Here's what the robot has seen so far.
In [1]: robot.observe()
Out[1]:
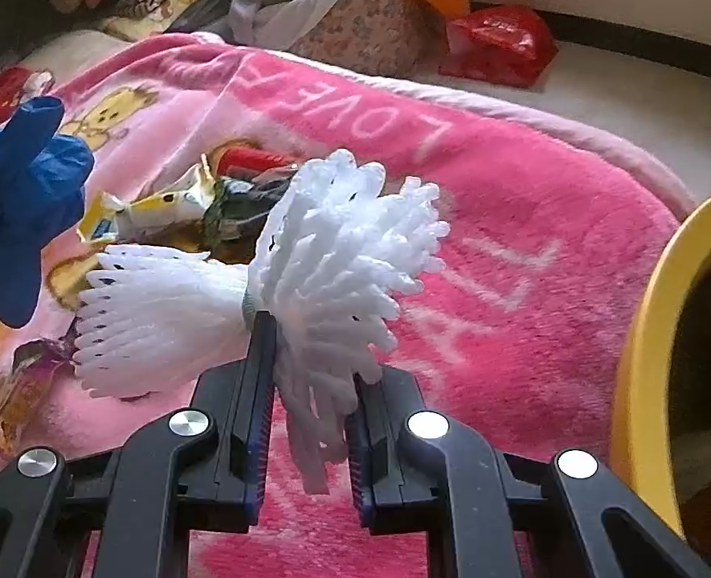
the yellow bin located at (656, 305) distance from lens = 169 mm
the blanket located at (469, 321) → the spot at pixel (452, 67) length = 1348 mm
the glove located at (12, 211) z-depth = 144 mm
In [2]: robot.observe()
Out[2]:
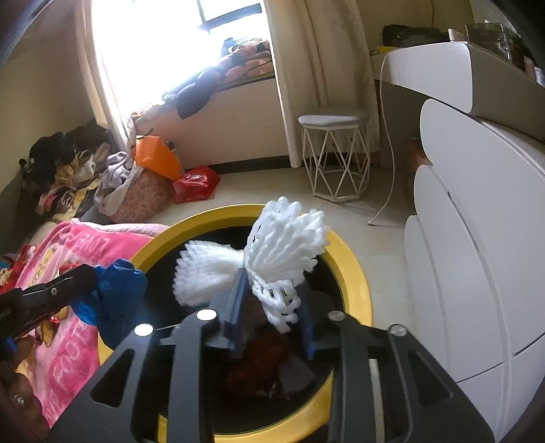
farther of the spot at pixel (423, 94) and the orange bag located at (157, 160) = The orange bag located at (157, 160)
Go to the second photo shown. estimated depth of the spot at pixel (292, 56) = 803 mm
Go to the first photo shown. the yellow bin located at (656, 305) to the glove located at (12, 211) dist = 245 mm
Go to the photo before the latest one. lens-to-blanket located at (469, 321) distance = 232 mm
